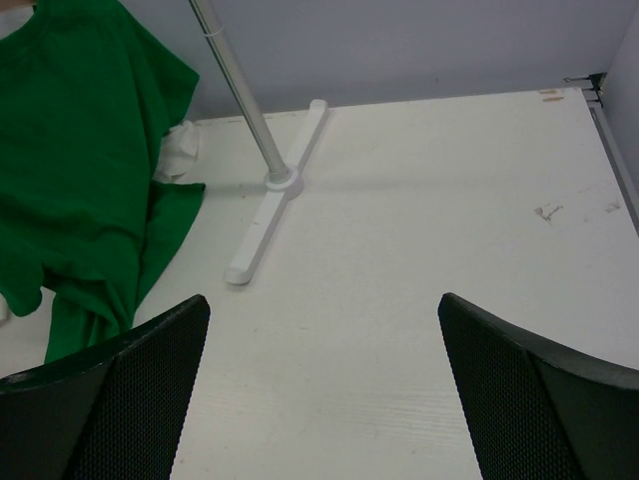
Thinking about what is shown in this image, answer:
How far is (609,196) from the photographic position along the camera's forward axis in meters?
0.50

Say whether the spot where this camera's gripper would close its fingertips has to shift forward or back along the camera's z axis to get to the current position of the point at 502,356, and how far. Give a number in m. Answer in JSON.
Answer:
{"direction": "back", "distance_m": 0.054}

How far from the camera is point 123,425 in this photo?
8.8 centimetres

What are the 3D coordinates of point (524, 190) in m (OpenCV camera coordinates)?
(0.270, -0.076, 0.534)

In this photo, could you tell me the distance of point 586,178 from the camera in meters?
0.53

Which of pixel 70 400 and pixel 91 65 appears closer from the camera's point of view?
pixel 70 400

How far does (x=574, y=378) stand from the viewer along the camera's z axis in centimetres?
7.0

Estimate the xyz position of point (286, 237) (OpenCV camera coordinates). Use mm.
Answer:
(-60, -13, 568)

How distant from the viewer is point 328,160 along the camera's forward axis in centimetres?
64.0

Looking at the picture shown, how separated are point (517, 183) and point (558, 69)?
26.0 centimetres

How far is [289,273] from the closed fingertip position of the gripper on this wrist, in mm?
387

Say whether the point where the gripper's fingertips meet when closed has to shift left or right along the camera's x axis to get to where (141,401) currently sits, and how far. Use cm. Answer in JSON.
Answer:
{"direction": "left", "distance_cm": 4.5}

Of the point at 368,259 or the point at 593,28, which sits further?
the point at 593,28

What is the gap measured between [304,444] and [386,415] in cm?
9.2

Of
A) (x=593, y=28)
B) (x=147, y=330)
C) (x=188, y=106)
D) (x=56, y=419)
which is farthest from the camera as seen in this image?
(x=188, y=106)

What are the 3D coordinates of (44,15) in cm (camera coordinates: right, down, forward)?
(-34.6, -28.2, 47.6)

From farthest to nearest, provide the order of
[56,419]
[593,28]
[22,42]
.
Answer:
[593,28]
[22,42]
[56,419]

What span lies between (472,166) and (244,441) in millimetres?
472

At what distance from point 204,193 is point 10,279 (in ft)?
0.97

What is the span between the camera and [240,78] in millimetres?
462

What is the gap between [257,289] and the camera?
528 mm

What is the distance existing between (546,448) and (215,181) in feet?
2.13

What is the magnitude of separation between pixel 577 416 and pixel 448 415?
1.213 feet

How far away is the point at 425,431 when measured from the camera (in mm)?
394

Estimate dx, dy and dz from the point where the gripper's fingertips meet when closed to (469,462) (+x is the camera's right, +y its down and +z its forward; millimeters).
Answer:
(138, 189, 223)

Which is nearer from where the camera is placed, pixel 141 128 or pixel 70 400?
pixel 70 400

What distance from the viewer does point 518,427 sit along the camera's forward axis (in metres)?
0.09
